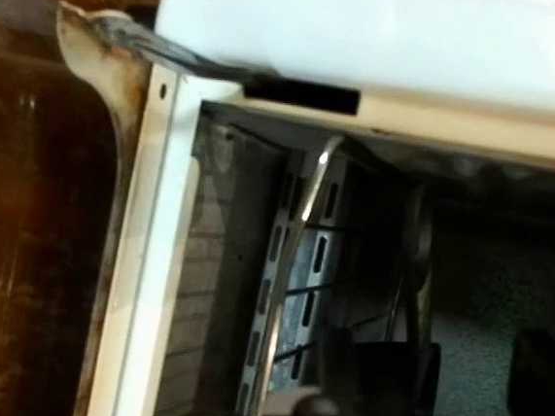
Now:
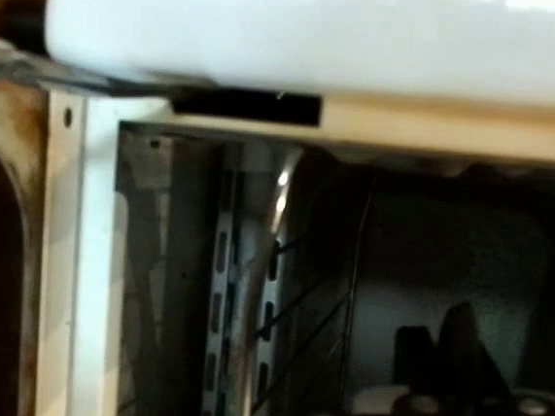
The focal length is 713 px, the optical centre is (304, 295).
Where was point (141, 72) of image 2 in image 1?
[222, 58]
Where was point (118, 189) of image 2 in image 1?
[193, 154]
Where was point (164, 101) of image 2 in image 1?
[238, 86]
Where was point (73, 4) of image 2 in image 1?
[178, 5]
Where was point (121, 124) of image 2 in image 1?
[203, 104]
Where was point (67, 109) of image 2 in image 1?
[163, 84]
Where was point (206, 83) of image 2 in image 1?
[271, 73]
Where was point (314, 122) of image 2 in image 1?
[352, 112]
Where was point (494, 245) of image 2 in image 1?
[531, 283]
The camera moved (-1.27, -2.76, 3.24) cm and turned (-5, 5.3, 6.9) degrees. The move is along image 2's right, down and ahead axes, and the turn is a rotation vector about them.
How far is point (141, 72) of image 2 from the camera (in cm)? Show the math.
Same point in image 1: (222, 58)
Lens distortion: small
Without the rotation = (222, 58) rotated by (5, -5.3, -6.9) degrees = (117, -2)
Parallax in y = -2 − 72 = -74 px
Pixels from centre = -2 − 295 = -297 px
Depth = (focal length × move down − pixels from centre × move ahead) ÷ parallax = (713 × (-2.76) − (-297) × 3.24) ÷ (-74) = (-1967.88 − (-962.28)) ÷ (-74) = -1005.6 ÷ (-74) = 13.6 cm
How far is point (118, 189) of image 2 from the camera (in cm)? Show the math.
Same point in image 1: (193, 154)
Lens distortion: small
Without the rotation = (193, 154) rotated by (5, -5.3, -6.9) degrees = (100, 104)
Parallax in y = 104 − 189 = -85 px
Pixels from centre = 104 − 295 = -191 px
Depth = (focal length × move down − pixels from centre × move ahead) ÷ parallax = (713 × (-2.76) − (-191) × 3.24) ÷ (-85) = (-1967.88 − (-618.84)) ÷ (-85) = -1349.04 ÷ (-85) = 15.9 cm
